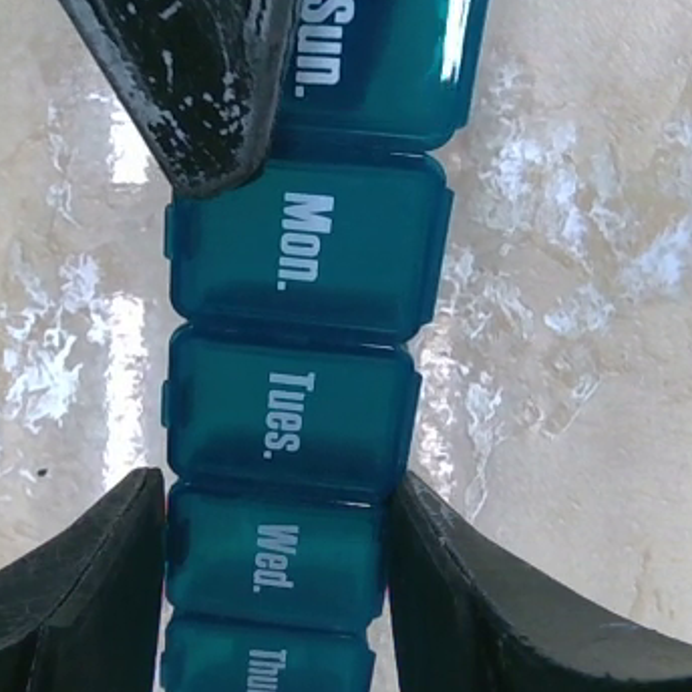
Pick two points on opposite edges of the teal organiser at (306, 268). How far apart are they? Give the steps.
Physical span ≈ 4.0 cm
Opposite edges: (170, 365), (416, 407)
Span in the image = √((416 − 170)² + (407 − 365)²) = 250 px
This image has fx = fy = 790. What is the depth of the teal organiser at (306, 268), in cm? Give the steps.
Distance = focal length × physical span ÷ span in the image = 790 × 4.0 ÷ 250 = 12.6 cm
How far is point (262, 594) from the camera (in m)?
0.138
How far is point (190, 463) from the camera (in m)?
0.131
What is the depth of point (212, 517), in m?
0.135
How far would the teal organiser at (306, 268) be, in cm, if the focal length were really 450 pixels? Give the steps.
Distance = focal length × physical span ÷ span in the image = 450 × 4.0 ÷ 250 = 7.2 cm
